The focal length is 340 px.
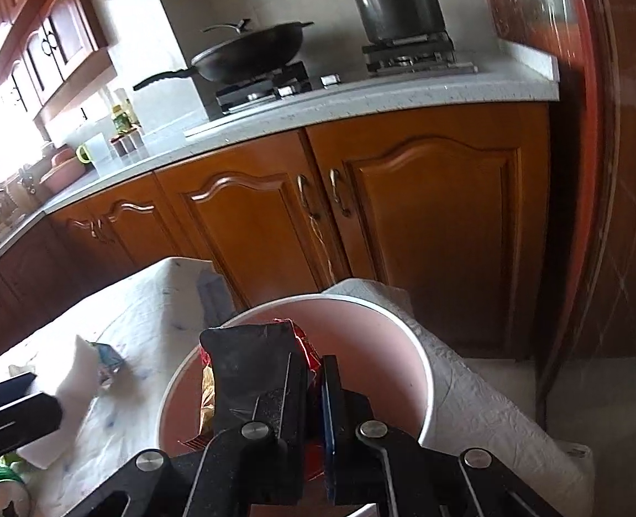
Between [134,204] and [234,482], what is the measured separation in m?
1.034

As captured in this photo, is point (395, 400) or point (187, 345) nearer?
point (395, 400)

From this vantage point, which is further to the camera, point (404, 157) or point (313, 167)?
point (313, 167)

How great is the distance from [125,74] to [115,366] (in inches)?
45.40

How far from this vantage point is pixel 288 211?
2.445 feet

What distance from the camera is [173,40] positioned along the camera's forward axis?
839 mm

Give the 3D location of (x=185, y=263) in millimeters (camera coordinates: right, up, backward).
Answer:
(-207, -7, -509)

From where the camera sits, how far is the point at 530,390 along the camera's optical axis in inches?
28.58

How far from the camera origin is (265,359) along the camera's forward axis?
0.120 metres

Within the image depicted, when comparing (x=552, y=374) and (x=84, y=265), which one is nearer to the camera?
(x=552, y=374)

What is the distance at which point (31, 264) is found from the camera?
1.116 meters

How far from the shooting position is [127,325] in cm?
36.3

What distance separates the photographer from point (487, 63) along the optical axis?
58.0cm

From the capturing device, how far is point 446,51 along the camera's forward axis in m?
0.600

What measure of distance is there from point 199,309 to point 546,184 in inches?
23.76

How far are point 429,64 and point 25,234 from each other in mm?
1635

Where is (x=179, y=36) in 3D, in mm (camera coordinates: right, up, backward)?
(-425, 706, -844)

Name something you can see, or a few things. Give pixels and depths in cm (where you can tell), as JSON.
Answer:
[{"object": "red snack wrapper", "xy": [300, 343], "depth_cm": 12.7}, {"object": "pink bin", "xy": [410, 338], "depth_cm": 21.9}, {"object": "crushed can", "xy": [5, 496]}, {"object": "foam block", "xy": [74, 382]}]
